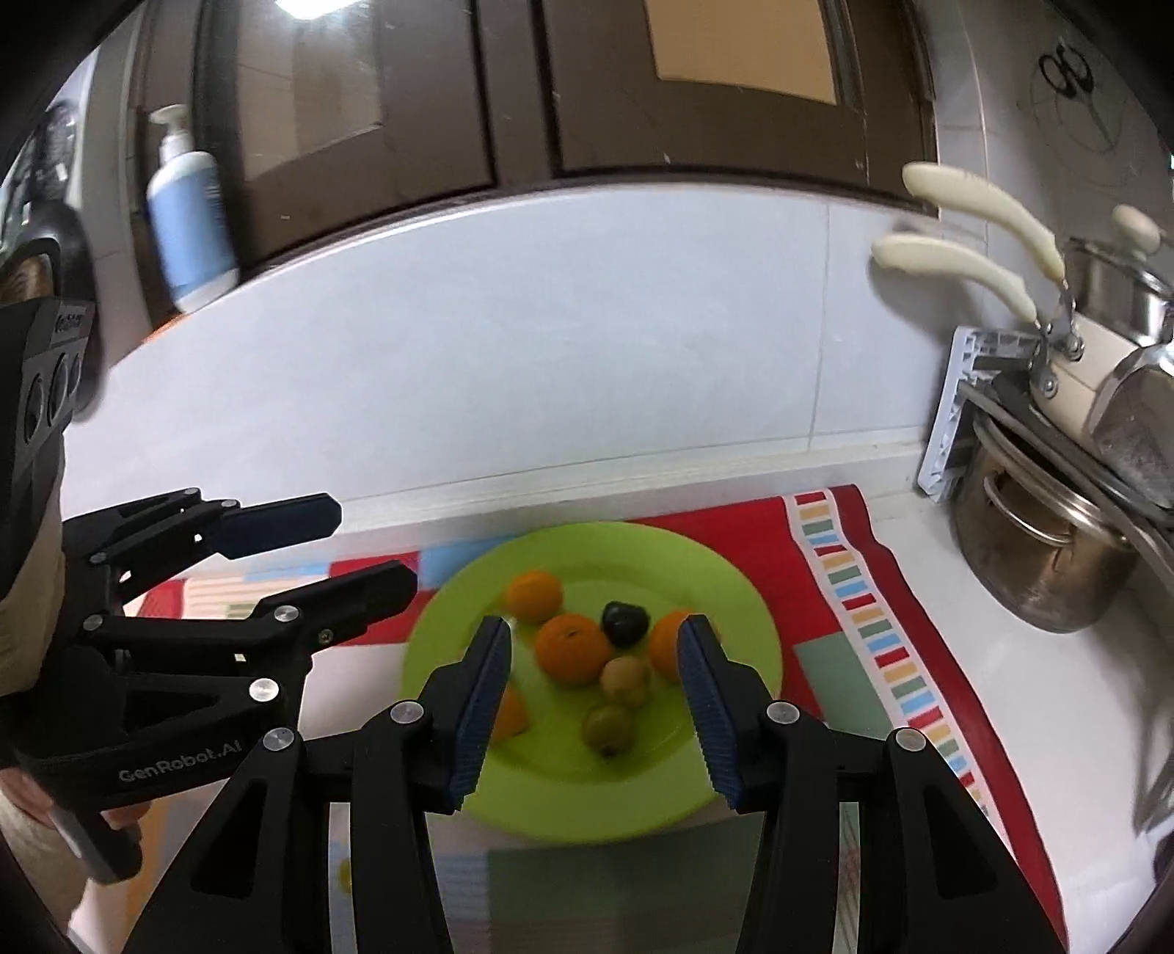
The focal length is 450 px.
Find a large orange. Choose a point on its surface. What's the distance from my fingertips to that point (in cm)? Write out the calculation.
Where the fingertips would meet: pixel (597, 629), depth ≈ 12.9 cm
Large orange: pixel (572, 650), depth ≈ 22.7 cm
Forward = object depth - fingertip depth = 22.7 - 12.9 = 9.8 cm
Right of the fingertips ≈ -1.2 cm
Down from the fingertips ≈ 3.9 cm
Straight-line distance = √(forward² + right² + down²) = √(9.8² + (-1.2)² + 3.9²) = 10.6 cm
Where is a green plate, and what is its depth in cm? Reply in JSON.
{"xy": [544, 787], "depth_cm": 18.6}
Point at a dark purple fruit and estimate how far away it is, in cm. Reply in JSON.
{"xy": [625, 624], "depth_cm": 24.7}
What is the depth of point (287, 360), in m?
0.24
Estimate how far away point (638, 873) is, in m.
0.15
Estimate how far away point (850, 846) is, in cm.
14.4
